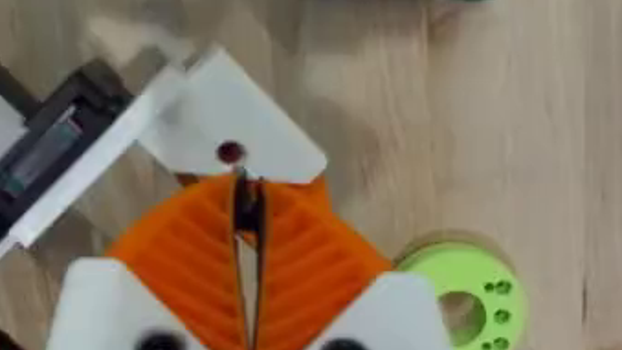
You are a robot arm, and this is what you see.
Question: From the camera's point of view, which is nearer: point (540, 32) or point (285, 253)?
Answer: Point (285, 253).

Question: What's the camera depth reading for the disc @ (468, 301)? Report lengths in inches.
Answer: 17.2 inches.

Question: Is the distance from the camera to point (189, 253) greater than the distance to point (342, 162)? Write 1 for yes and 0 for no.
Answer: 0

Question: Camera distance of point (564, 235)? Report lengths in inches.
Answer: 17.2 inches.

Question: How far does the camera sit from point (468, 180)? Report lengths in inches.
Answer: 16.6 inches.

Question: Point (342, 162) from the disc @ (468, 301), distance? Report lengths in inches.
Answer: 4.8 inches.

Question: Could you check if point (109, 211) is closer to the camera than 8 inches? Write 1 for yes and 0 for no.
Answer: 0

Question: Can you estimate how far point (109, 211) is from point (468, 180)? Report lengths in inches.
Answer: 8.6 inches.

